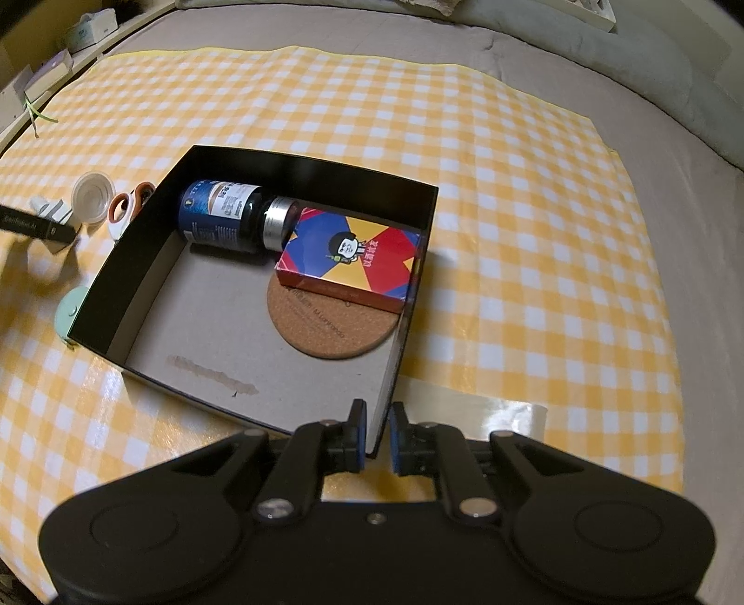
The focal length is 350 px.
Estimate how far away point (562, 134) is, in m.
0.350
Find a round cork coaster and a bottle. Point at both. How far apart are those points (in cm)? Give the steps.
Round cork coaster: pixel (321, 326), depth ~ 21.0 cm
Bottle: pixel (238, 217), depth ~ 19.8 cm
Offset in the image plane ~ 8.6 cm
Depth offset = 21.0 - 19.8 = 1.2 cm
Straight-line distance = sqrt(offset in the image plane**2 + depth offset**2) = sqrt(8.6**2 + 1.2**2) = 8.7 cm
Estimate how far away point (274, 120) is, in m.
0.314
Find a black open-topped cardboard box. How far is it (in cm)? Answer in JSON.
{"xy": [171, 312], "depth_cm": 21.1}
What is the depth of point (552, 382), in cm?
21.1
